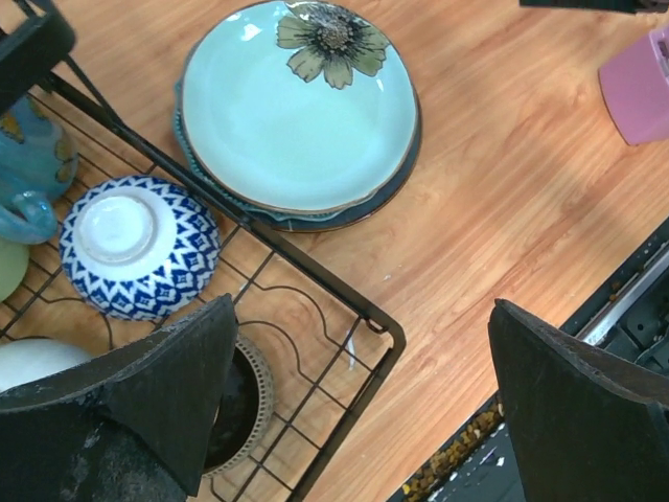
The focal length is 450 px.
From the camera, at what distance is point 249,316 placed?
1.240ft

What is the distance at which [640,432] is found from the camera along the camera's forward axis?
66mm

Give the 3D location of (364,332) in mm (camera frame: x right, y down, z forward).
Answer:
(26, 69, 386)

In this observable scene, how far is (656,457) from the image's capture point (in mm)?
62

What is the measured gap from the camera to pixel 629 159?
0.442 metres

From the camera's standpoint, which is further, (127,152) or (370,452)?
(127,152)

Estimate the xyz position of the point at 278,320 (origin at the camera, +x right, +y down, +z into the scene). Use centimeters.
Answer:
(-4.6, 5.8, 37.9)

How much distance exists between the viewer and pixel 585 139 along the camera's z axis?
0.444m

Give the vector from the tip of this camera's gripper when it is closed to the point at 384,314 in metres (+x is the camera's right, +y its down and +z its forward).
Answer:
(0.027, 0.027, 0.180)

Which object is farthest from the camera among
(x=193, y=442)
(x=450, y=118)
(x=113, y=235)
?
(x=450, y=118)

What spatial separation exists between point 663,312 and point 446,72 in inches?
12.31

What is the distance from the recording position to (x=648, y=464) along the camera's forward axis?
0.064 metres

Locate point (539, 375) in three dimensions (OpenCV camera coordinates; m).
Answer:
(0.049, 0.030, 0.104)

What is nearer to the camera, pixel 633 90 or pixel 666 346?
pixel 666 346

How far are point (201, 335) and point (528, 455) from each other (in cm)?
8.9

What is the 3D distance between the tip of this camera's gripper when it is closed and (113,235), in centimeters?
23.5

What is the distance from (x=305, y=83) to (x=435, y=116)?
131 millimetres

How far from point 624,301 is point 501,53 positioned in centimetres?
28.0

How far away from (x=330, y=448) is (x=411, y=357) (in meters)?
0.104

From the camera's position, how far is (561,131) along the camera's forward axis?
445 millimetres

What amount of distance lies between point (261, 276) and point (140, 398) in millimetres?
298

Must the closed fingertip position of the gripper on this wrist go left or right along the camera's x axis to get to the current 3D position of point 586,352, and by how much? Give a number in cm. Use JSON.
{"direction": "right", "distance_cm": 4.6}

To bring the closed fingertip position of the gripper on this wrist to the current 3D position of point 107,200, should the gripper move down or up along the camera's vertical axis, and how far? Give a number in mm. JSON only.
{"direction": "up", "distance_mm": 54}

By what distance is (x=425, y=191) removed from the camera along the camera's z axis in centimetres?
42.3

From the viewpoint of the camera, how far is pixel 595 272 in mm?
413

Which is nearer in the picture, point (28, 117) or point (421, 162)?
point (28, 117)

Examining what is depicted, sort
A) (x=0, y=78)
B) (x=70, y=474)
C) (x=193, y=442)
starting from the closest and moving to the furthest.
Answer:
1. (x=70, y=474)
2. (x=193, y=442)
3. (x=0, y=78)
